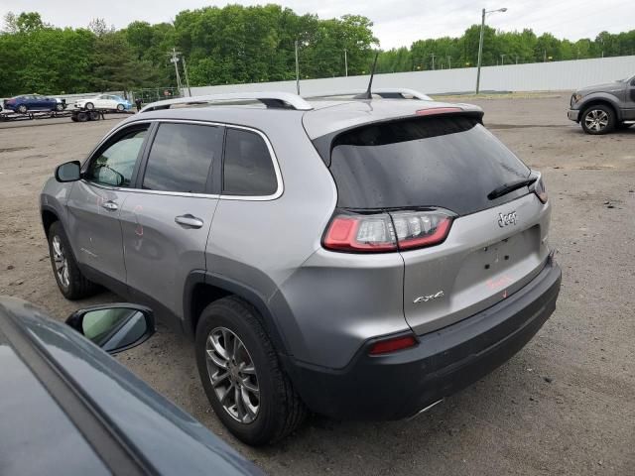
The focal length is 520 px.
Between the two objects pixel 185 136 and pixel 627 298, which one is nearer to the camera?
pixel 185 136

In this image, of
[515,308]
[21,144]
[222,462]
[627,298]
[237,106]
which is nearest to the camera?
[222,462]

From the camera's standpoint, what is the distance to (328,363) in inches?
88.8

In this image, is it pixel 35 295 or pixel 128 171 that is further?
pixel 35 295

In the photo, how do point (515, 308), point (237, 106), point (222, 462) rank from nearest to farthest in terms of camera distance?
point (222, 462)
point (515, 308)
point (237, 106)

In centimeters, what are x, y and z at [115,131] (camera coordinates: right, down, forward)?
(-151, -80, 389)

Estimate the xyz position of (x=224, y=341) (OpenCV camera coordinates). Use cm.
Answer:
(-50, 56, 279)

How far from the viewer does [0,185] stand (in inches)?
466

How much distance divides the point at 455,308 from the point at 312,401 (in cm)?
78

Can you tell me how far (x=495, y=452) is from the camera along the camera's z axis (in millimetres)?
2660

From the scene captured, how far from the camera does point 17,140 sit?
2356 centimetres

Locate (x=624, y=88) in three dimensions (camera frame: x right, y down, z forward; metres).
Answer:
(7.70, -3.74, 13.05)

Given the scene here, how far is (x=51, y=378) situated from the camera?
4.49 ft

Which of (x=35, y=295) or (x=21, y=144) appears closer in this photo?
(x=35, y=295)

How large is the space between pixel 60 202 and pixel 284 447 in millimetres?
2987

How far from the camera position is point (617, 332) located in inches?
150

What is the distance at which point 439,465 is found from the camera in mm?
2596

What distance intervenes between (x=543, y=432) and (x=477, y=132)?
1.68 m

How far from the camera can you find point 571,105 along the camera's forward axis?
14102mm

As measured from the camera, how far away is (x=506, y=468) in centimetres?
255

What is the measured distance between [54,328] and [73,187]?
2887mm

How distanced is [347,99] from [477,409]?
6.55 feet

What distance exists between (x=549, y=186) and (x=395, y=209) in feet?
24.0
